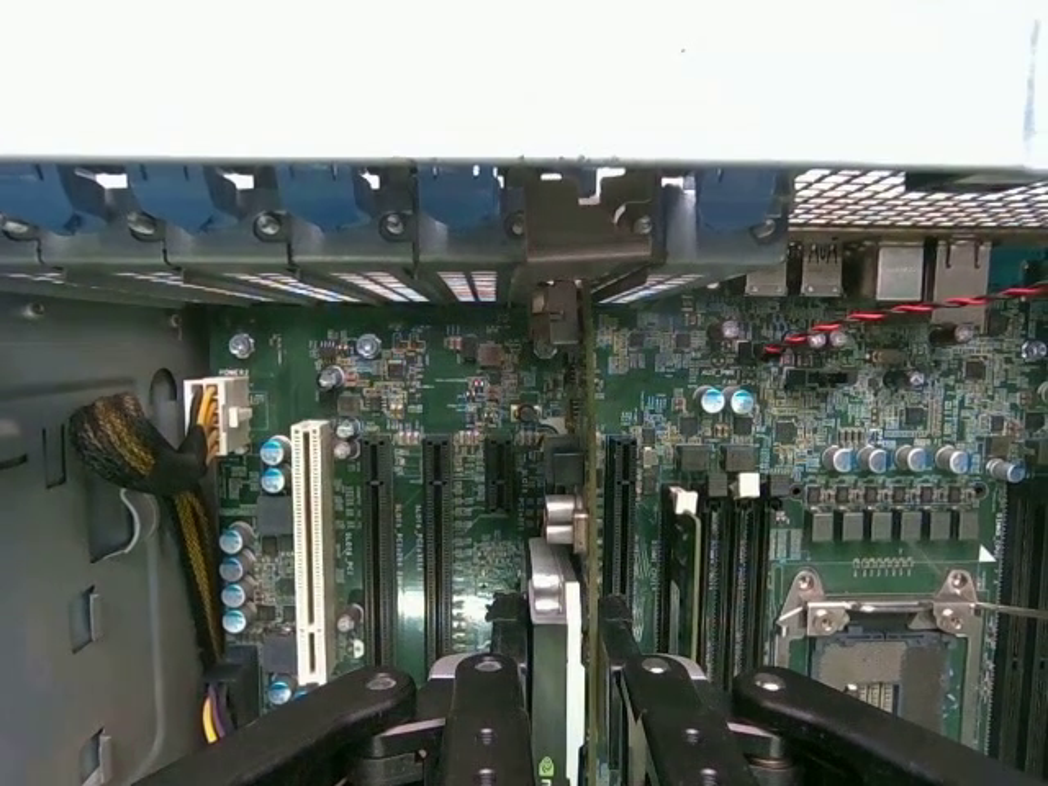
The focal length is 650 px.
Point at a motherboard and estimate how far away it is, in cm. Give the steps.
Location: (803, 508)
Opposite edges: (220, 490), (1002, 524)
Apparent span = sqrt((1002 - 220)^2 + (524 - 490)^2) = 783 px
Real span: about 27.6 cm
Distance from the camera = focal length * real span / apparent span = 650 * 27.6 / 783 = 22.9 cm
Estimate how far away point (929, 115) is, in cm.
6.6
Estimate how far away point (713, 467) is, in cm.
22.2
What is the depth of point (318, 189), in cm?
9.2
